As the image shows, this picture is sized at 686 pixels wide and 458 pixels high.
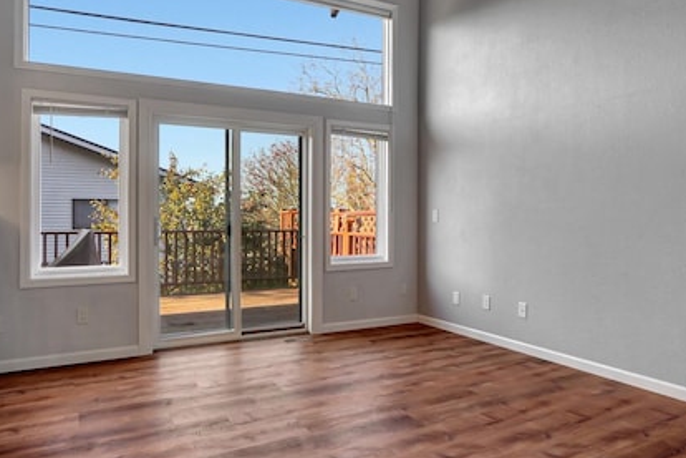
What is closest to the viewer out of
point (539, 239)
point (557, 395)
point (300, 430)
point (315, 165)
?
point (300, 430)

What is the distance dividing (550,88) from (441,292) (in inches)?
83.7

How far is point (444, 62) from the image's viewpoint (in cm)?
500

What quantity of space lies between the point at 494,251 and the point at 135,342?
3035 millimetres

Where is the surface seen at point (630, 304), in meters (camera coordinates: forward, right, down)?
(3.48, 1.91, 0.50)

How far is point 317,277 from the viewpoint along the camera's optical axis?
192 inches

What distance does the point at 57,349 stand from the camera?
3.84 m

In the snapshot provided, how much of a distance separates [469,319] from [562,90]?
6.87ft

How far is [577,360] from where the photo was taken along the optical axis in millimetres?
3815

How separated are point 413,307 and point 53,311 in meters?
3.27

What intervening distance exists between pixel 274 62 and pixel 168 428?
10.7 feet

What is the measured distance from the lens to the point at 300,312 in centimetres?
496

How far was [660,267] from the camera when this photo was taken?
3307 mm

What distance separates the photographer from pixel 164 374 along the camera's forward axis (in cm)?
365

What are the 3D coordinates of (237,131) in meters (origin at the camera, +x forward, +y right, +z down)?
(4.57, -0.92, -0.86)

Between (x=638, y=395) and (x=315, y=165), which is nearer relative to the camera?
(x=638, y=395)

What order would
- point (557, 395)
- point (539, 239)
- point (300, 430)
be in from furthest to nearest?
point (539, 239) → point (557, 395) → point (300, 430)

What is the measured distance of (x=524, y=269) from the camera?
4212mm

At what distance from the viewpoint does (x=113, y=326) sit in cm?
404

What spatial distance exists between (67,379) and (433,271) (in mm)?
3279

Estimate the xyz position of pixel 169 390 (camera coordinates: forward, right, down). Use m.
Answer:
(3.31, -1.09, 1.02)
